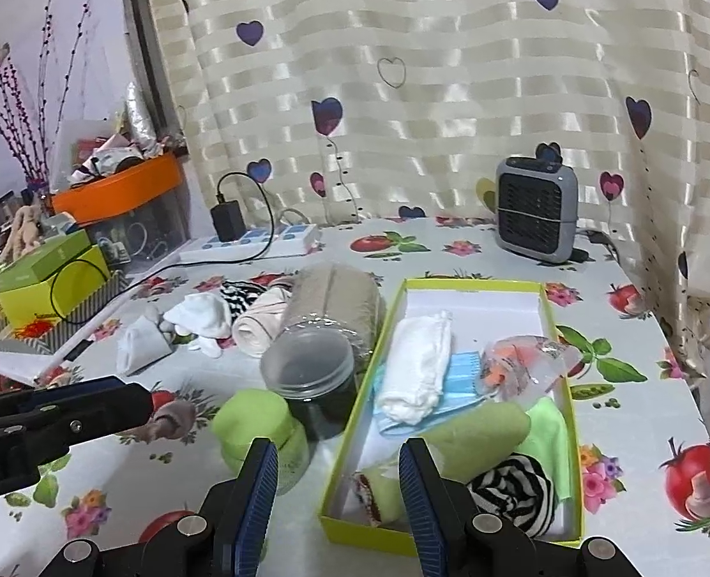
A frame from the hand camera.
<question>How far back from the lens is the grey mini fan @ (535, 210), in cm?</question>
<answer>46.8cm</answer>
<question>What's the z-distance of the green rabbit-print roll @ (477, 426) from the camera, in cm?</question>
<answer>21.4cm</answer>
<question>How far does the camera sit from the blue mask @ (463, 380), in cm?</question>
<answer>26.6cm</answer>
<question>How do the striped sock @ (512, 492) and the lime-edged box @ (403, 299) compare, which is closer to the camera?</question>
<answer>The striped sock</answer>
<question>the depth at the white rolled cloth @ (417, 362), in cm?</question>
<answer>25.8cm</answer>
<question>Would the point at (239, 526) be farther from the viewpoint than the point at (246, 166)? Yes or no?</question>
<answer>No</answer>
